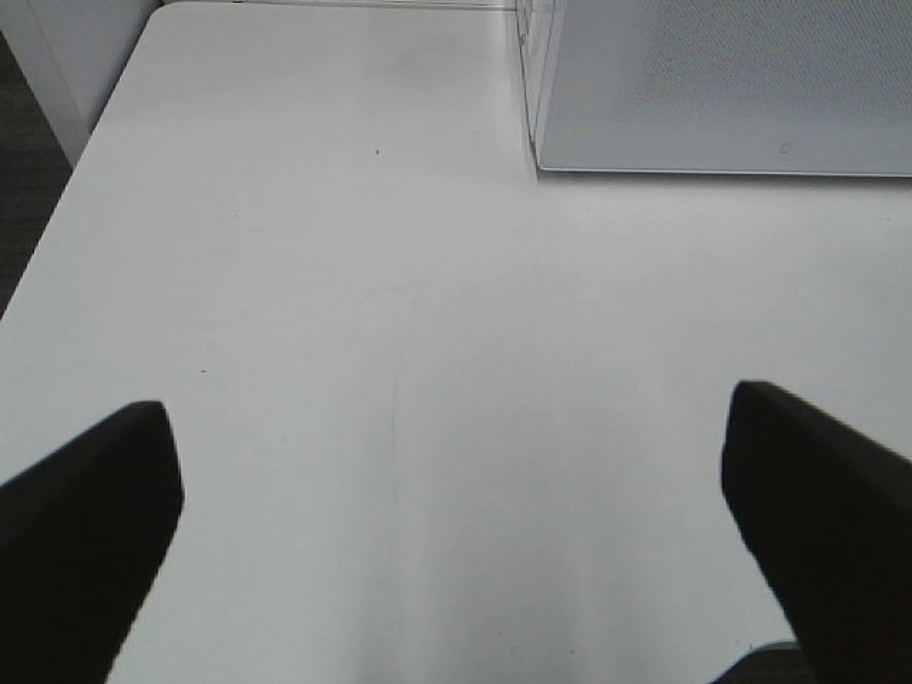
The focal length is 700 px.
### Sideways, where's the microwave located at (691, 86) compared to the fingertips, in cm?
right by 16.6

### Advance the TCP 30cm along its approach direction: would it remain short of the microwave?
Yes

